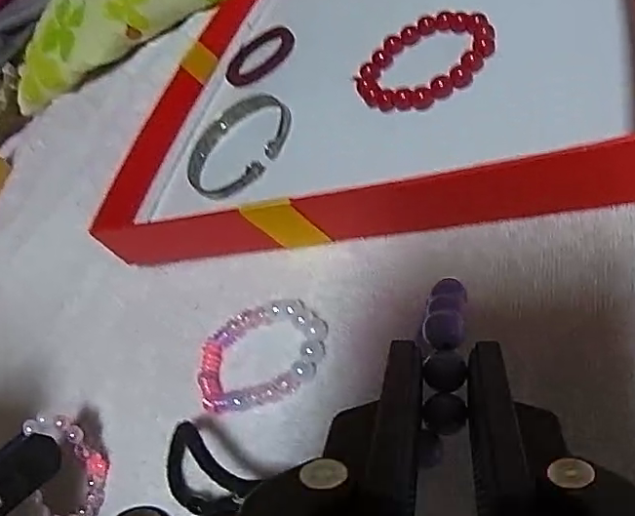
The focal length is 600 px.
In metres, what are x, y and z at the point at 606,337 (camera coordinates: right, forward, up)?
(0.079, 0.152, -0.023)

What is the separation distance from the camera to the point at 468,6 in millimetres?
267

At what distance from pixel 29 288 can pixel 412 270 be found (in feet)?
0.97

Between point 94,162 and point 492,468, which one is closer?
point 492,468

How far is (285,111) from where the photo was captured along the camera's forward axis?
0.972 feet

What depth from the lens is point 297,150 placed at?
10.92 inches

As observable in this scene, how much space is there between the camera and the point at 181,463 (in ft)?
0.72

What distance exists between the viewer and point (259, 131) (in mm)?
307

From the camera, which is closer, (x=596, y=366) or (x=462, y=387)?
(x=462, y=387)

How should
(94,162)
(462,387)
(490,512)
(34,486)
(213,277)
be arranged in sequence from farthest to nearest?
(94,162) > (213,277) > (34,486) > (462,387) > (490,512)

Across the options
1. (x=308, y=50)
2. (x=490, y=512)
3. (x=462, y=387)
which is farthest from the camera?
(x=308, y=50)

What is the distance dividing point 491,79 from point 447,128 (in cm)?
2.9

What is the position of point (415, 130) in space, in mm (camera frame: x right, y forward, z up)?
(39, 238, 52)

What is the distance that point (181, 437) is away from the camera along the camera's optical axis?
216 millimetres

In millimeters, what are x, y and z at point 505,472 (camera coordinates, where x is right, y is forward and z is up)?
(26, 80, -32)

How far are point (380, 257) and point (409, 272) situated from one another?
16 millimetres

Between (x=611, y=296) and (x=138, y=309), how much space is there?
8.70 inches

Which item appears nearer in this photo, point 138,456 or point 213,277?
point 138,456

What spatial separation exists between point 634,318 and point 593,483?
0.297ft

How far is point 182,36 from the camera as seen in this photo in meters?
0.50

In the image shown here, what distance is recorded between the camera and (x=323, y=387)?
20.0 centimetres

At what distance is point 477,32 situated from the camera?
0.796 ft

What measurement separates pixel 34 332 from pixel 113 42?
1.062 ft
